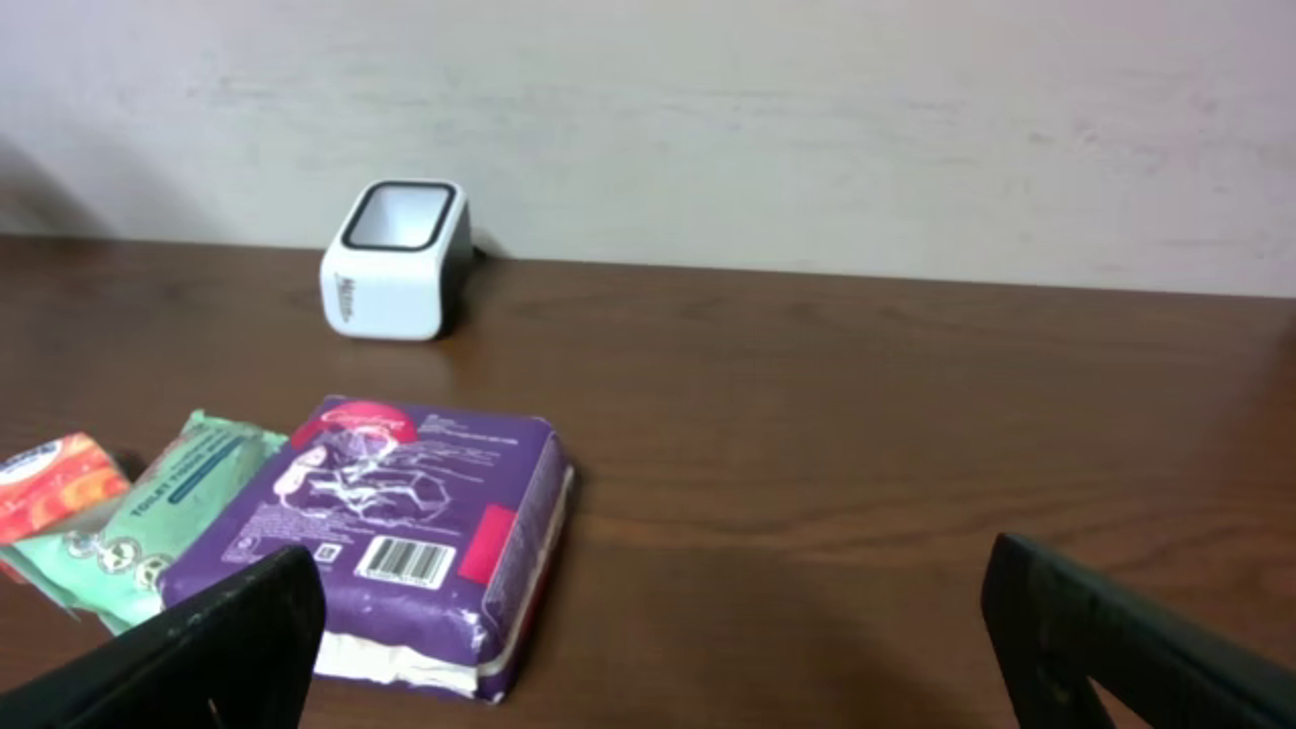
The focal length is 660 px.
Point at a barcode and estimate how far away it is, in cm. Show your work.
Pixel: (401, 559)
Edges: (365, 555), (445, 568)
Span in pixels = sqrt((445 - 365)^2 + (568 - 555)^2) = 81 px
Real span: about 2.9 cm
Depth = focal length * real span / span in pixels = 660 * 2.9 / 81 = 23.6 cm
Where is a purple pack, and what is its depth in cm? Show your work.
Pixel: (416, 493)
Edges: (344, 676), (384, 404)
Span in pixels = sqrt((384 - 344)^2 + (676 - 404)^2) = 275 px
Real span: about 11.9 cm
Depth = focal length * real span / span in pixels = 660 * 11.9 / 275 = 28.6 cm
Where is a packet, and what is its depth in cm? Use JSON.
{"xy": [92, 568], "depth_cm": 25.3}
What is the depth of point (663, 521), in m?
0.331
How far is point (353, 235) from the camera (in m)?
0.468
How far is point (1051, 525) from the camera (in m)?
0.328
